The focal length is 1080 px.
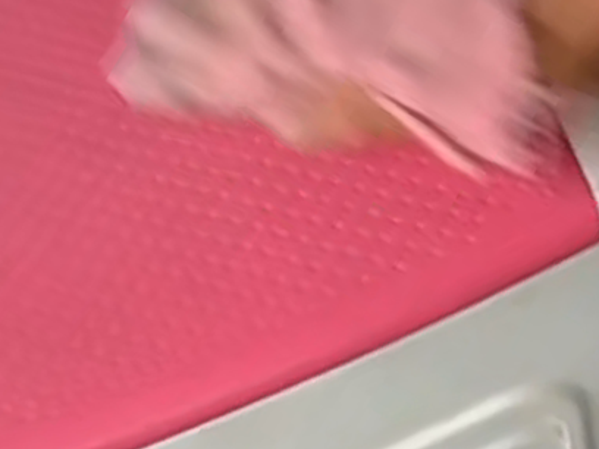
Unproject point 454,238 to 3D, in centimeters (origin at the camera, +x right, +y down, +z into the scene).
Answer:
(4.9, 0.4, 34.0)

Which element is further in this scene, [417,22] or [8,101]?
[8,101]

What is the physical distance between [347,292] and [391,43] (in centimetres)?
8.0

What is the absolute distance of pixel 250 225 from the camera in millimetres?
357

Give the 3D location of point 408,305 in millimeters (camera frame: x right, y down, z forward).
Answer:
(34, 25, 330)

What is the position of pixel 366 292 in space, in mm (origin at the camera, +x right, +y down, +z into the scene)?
(21, 21, 334)

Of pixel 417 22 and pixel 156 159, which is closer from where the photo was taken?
pixel 417 22

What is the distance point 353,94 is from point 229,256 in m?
0.066

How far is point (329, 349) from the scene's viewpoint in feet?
1.078

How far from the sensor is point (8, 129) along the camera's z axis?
0.401 m

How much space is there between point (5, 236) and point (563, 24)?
195 mm

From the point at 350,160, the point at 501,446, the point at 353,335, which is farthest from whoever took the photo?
the point at 501,446

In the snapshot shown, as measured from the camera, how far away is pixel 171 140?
0.385 m

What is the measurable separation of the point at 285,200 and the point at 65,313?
0.078 meters

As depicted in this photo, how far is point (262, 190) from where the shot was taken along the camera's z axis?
365 millimetres

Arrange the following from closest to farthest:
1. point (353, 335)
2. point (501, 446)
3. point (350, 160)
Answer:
point (353, 335)
point (350, 160)
point (501, 446)

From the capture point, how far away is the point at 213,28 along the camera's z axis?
381 mm

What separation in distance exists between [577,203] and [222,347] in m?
0.122

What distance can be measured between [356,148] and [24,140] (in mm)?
122

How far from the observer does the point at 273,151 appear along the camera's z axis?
1.223ft

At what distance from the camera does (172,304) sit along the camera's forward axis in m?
0.341

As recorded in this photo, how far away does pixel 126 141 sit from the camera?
39.0 cm
